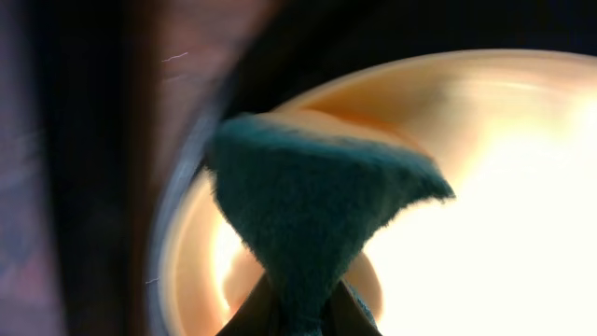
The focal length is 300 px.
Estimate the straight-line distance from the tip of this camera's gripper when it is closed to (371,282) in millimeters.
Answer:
34

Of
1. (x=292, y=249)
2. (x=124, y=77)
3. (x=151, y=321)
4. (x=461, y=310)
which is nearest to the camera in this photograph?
(x=292, y=249)

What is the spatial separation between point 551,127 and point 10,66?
0.170m

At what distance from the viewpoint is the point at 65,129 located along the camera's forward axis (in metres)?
0.105

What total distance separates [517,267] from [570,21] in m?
0.081

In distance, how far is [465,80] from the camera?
84mm

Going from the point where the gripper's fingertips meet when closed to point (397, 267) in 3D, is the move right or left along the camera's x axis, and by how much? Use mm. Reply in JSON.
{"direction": "right", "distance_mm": 36}

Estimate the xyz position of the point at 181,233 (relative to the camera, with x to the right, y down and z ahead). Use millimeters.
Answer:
(-41, 22, 102)

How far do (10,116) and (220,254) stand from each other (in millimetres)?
88

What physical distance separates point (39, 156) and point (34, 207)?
1.03 inches

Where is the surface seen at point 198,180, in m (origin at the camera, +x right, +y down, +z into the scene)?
(-0.035, 0.004, 0.101)

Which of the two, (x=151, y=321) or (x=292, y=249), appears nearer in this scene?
(x=292, y=249)

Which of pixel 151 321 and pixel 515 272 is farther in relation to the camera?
pixel 151 321

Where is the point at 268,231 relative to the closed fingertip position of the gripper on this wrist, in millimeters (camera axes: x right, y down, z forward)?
(-7, -19, -27)

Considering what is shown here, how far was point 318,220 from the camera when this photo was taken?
0.218 feet

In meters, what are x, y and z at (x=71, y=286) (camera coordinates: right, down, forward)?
(-0.108, 0.055, 0.140)

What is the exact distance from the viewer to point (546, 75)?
0.082 metres

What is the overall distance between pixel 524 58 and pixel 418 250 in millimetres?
68

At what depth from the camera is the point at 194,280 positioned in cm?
11.0

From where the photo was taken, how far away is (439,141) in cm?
9.2

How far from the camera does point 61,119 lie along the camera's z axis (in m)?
0.104

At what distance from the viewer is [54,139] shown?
0.352ft

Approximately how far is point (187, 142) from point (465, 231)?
101mm

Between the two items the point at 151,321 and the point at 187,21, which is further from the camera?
the point at 151,321

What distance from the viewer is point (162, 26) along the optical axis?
8.8 cm

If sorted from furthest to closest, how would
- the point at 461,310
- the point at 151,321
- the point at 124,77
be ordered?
the point at 151,321, the point at 461,310, the point at 124,77

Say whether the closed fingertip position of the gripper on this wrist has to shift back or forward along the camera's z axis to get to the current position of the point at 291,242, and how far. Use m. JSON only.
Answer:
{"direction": "back", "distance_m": 0.027}
